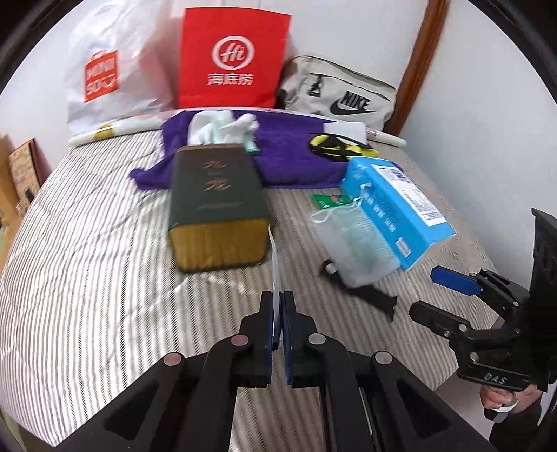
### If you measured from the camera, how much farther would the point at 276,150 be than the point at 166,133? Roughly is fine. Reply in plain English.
Taking the point at 166,133 as the reference, the point at 276,150 is farther away by 7 cm.

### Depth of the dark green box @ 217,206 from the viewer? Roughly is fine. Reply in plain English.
From the lens, the dark green box @ 217,206 is about 15 cm away.

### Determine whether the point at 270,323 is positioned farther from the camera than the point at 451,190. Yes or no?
No.

